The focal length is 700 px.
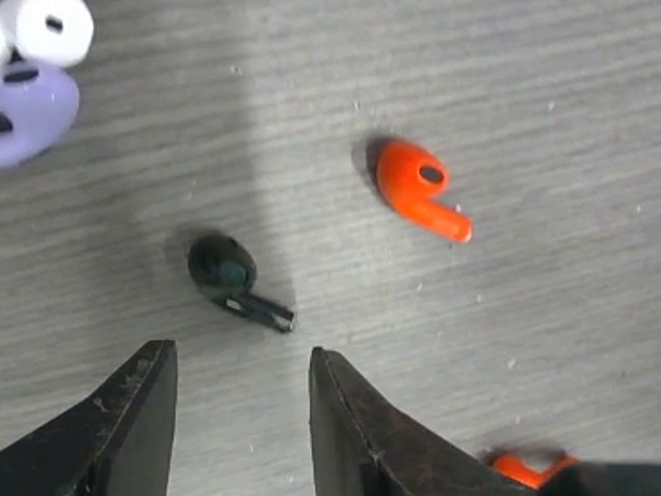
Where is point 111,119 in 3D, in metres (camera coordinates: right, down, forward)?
(-0.045, -0.027, 0.142)

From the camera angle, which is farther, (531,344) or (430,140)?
(531,344)

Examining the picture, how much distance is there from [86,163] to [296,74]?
0.05m

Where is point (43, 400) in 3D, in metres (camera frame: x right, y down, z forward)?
(-0.066, 0.035, 0.154)

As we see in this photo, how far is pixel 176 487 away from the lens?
6.78 inches

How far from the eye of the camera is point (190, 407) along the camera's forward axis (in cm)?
16.7

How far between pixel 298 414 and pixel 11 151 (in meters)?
0.09

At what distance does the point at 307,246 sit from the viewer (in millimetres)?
165

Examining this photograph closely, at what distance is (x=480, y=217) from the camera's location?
7.05 inches

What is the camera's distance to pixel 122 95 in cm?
14.1

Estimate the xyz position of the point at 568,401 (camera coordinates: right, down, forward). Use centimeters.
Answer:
(6.8, 4.4, 20.8)

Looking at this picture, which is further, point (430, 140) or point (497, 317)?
point (497, 317)

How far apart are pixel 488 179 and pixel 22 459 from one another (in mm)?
129

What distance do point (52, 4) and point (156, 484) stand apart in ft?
0.28

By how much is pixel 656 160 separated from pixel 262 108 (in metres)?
0.11

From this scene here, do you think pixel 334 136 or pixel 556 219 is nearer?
pixel 334 136

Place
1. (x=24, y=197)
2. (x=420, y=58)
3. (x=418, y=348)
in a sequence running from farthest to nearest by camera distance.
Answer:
(x=418, y=348) → (x=420, y=58) → (x=24, y=197)

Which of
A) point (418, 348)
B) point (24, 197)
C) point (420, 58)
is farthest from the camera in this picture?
point (418, 348)

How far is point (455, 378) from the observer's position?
0.628 ft

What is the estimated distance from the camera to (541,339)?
0.20m

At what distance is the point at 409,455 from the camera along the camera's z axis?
88 millimetres

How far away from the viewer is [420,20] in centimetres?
15.9

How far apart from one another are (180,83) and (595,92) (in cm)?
10.1
